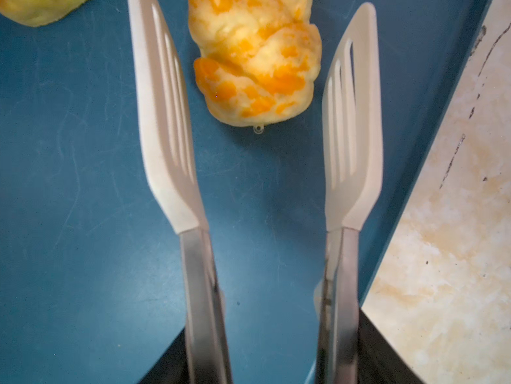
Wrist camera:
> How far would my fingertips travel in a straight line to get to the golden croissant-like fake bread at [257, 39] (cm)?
11.0
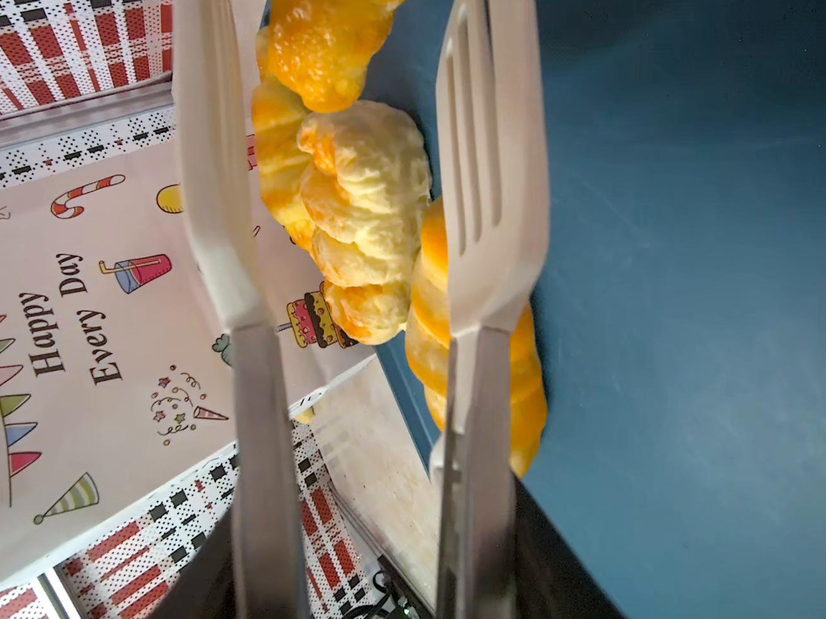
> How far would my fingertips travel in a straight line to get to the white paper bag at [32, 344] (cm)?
24.2
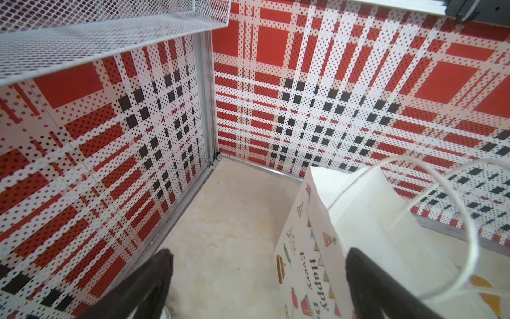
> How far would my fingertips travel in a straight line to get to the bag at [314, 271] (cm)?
17.2
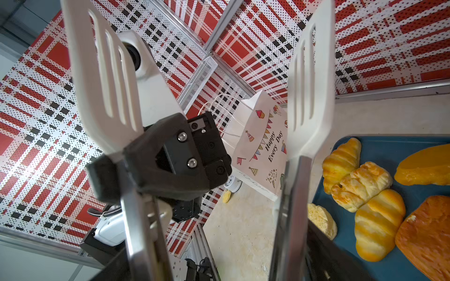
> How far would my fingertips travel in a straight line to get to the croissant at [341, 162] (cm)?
39.7
